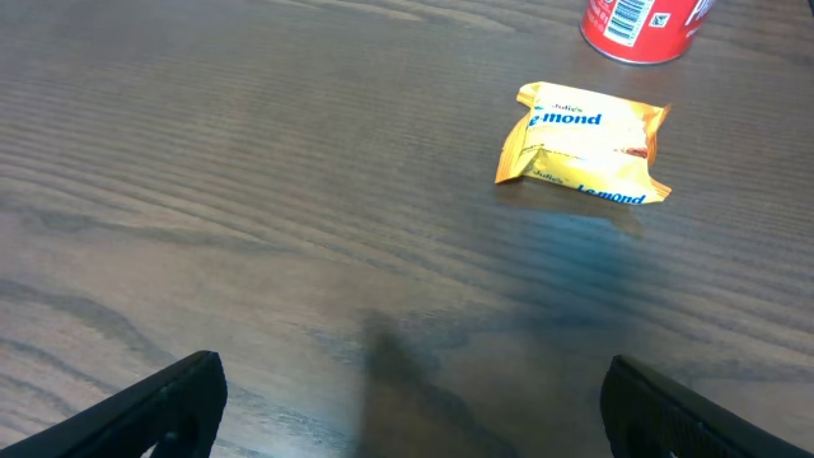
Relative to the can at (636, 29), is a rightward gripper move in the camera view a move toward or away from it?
toward
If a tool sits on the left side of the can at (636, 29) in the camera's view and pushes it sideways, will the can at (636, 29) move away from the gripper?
yes
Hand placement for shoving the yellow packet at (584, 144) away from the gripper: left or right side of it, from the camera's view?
left
